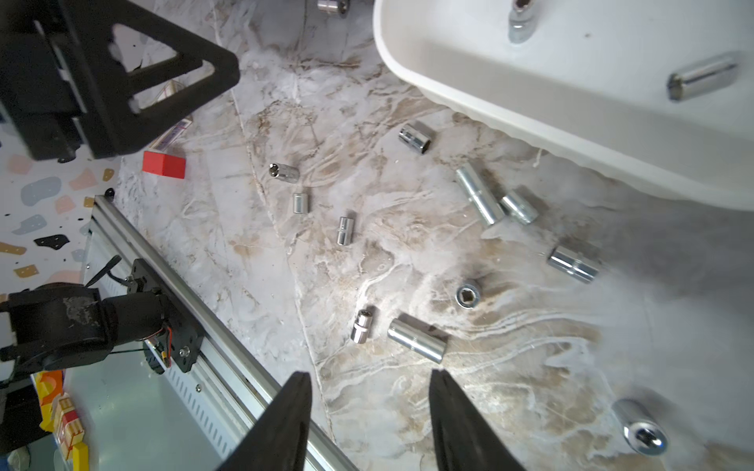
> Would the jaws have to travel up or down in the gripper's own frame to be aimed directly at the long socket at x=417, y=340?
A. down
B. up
A.
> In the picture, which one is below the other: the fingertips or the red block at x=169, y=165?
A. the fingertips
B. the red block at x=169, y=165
A.
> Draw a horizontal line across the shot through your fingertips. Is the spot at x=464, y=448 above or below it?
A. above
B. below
B.
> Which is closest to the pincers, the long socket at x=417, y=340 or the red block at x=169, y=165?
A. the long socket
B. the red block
A.
